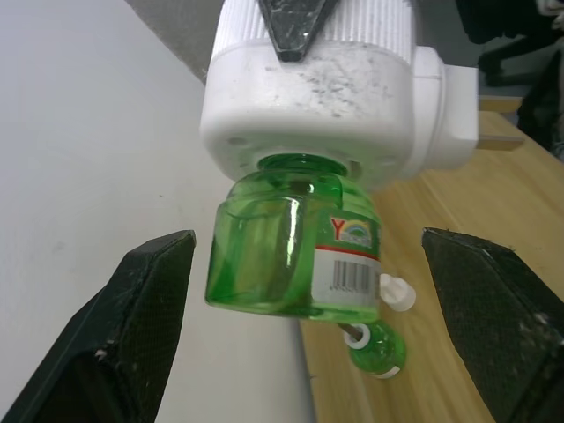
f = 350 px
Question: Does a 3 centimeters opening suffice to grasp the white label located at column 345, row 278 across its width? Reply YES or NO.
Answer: YES.

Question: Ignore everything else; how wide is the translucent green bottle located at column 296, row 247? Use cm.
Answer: Somewhere near 4.2 centimeters.

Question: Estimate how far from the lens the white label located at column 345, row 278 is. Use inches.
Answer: Roughly 3.2 inches from the viewpoint.

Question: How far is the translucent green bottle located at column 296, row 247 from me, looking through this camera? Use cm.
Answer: I'd say 8.0 centimeters.

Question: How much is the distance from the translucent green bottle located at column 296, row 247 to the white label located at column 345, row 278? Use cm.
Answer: That's roughly 1.3 centimeters.

